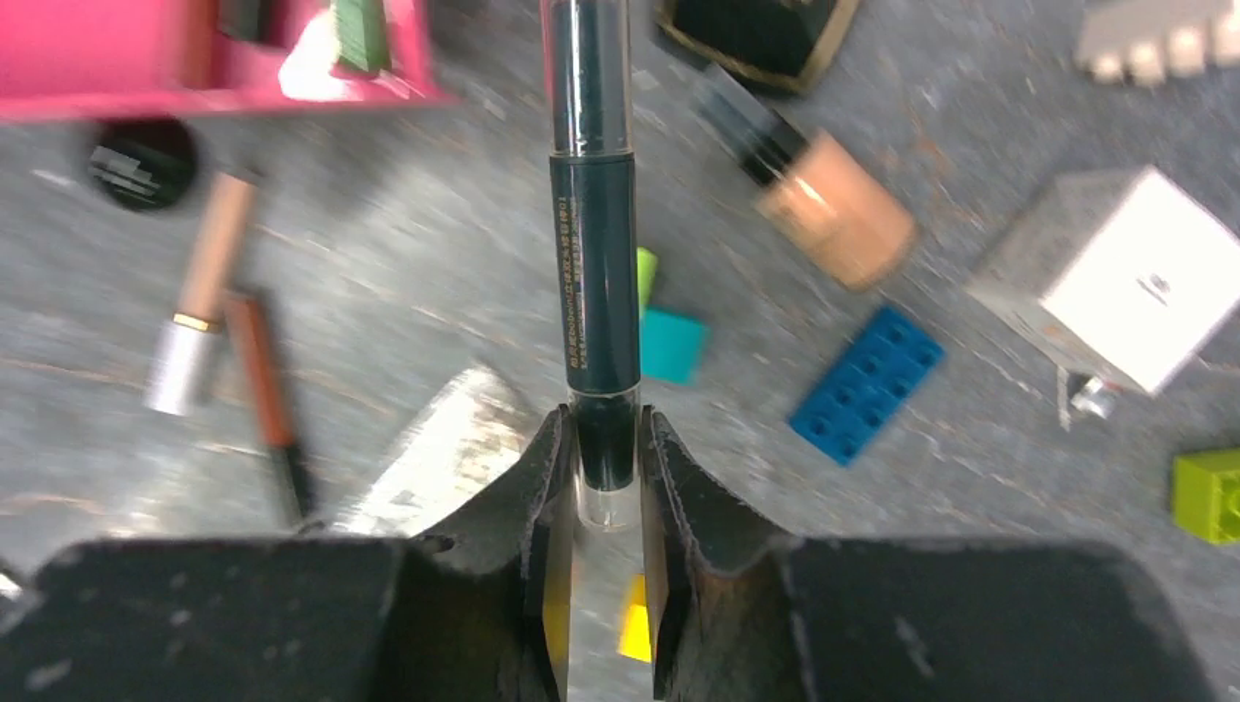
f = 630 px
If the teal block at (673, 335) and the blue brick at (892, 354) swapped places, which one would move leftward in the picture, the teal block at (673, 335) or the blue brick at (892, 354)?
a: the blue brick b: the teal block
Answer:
a
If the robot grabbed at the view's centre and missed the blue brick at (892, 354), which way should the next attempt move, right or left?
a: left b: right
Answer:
b
